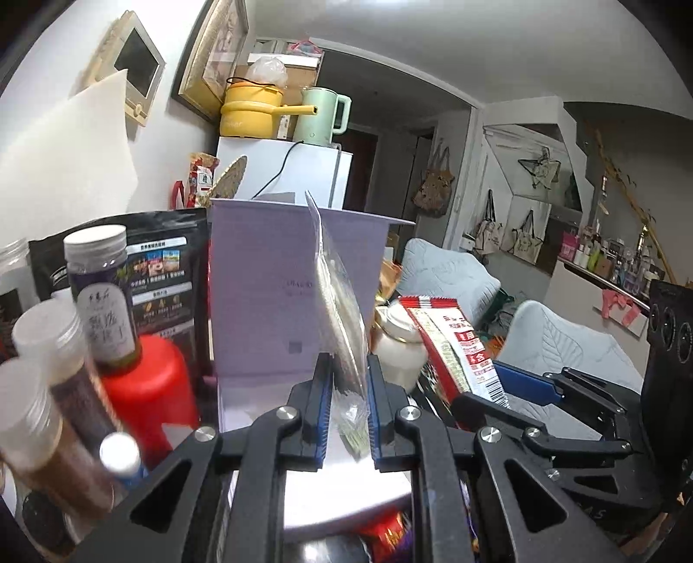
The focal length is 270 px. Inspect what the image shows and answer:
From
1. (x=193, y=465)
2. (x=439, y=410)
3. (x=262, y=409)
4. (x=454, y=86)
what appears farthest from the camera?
(x=454, y=86)

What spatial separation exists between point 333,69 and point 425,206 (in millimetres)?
1427

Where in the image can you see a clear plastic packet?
[336, 303]

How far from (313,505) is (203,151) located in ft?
3.68

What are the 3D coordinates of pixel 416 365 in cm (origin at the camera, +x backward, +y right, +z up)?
(-40.1, 11.4, -11.5)

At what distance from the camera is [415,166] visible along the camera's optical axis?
2.86 metres

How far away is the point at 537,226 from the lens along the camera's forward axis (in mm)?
2069

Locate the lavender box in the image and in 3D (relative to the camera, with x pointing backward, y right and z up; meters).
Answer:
[277,277], at (-0.312, -0.080, 0.019)

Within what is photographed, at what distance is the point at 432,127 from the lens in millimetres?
2215

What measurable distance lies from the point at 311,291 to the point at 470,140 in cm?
201.1

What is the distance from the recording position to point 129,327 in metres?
0.17

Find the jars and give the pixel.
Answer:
(48,373)

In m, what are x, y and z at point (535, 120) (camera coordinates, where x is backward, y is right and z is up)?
(-1.096, 1.217, 1.108)

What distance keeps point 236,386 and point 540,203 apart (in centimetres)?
286.5

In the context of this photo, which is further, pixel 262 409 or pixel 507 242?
pixel 507 242

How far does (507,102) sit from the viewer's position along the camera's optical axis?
126.9cm

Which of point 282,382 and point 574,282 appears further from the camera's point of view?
point 574,282

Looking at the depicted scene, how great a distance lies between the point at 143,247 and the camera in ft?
0.75

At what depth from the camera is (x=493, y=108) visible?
1409mm

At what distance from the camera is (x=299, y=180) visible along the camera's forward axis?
91.1 centimetres
